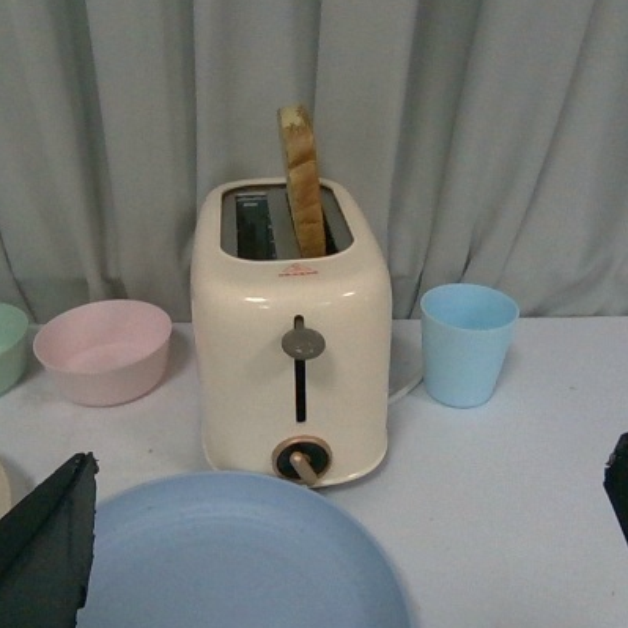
Query: For my depth test, please say which of the light blue cup and the toaster is the farther object.
Result: light blue cup
Query: To pick up the light blue cup, how wide is it across, in cm?
Result: 6.6
Query: At what distance from the camera does the light blue plate appear, in cm?
Result: 37.2
Query: How long does the toaster measure from end to end, in cm?
Result: 18.3
